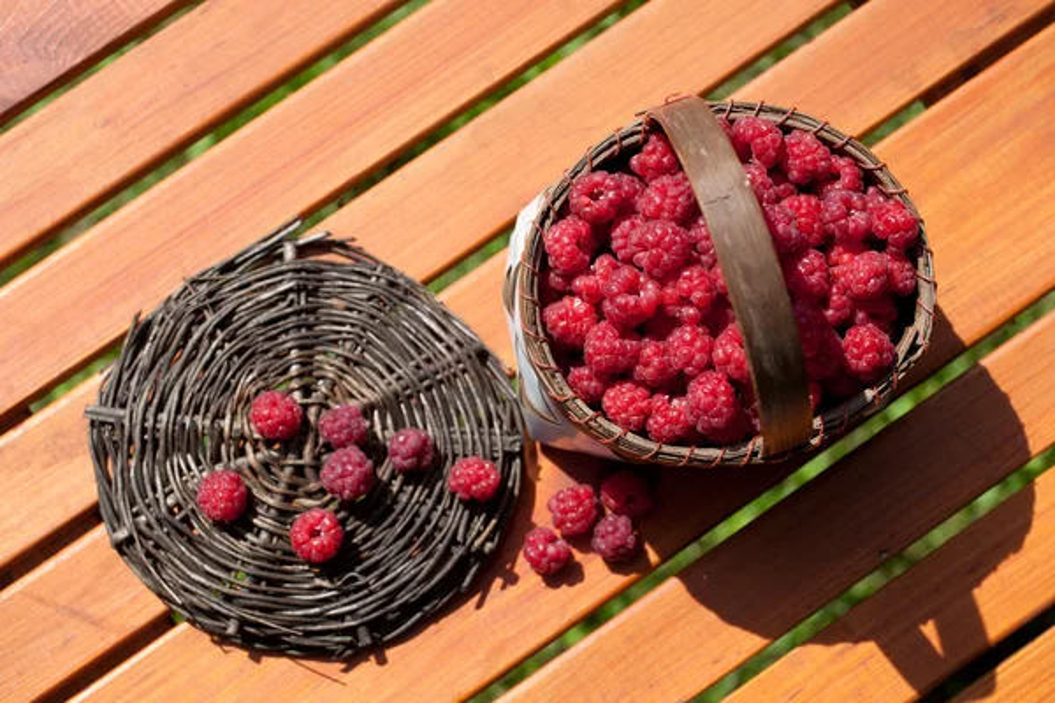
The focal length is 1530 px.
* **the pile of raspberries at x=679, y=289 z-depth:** 534mm.
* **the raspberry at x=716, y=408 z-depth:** 515mm.
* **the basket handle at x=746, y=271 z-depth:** 485mm.
